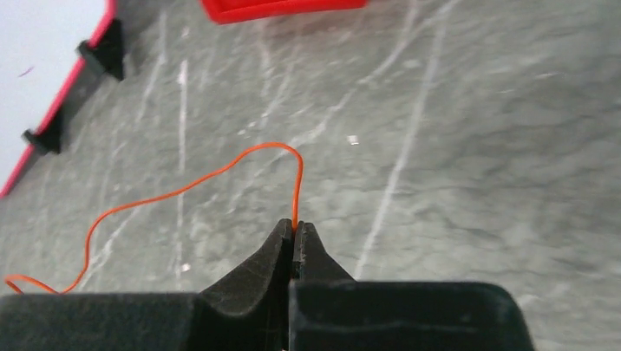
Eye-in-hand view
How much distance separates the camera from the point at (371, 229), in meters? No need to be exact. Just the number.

0.22

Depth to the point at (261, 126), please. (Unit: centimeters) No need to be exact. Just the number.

27

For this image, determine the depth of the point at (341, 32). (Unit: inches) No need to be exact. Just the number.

10

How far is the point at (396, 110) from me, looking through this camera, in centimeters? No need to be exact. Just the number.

22

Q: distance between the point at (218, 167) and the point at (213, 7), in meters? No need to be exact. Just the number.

0.11

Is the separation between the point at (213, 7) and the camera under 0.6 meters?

yes

